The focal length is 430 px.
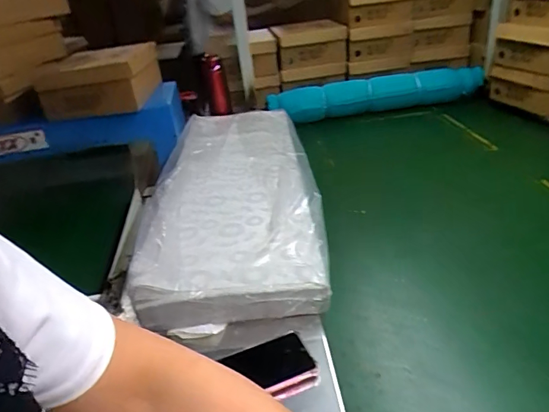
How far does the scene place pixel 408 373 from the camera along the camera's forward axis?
1.972 ft

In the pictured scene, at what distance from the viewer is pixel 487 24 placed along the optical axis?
1565mm

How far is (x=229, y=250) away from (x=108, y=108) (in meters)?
0.660

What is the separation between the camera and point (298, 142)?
4.090ft

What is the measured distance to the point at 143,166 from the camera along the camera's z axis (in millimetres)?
1317

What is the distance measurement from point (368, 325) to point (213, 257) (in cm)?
28.4

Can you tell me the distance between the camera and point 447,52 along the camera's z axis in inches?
76.55

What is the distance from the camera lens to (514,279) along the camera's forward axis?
0.899 metres

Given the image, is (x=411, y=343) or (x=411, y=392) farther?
(x=411, y=343)

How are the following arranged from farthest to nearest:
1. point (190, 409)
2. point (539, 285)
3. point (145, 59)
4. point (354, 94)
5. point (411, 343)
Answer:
point (354, 94), point (145, 59), point (539, 285), point (411, 343), point (190, 409)

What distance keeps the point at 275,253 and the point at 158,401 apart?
0.469m

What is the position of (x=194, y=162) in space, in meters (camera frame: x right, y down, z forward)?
(-0.201, -0.109, 1.095)

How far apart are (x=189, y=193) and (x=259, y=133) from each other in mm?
415

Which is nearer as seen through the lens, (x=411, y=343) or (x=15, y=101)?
(x=411, y=343)

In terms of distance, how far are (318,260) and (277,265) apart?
68 millimetres

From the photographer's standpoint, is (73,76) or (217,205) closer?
(217,205)

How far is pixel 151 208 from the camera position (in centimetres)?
89.4

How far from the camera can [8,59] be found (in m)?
1.150

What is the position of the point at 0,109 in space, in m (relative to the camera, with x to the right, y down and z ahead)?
(-0.736, -0.259, 1.162)

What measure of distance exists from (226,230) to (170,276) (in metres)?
0.163

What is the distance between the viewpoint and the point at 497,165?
1.278 m

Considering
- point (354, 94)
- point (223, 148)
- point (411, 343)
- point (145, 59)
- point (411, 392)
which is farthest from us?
point (354, 94)

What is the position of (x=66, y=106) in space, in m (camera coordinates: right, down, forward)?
(-0.621, -0.297, 1.295)
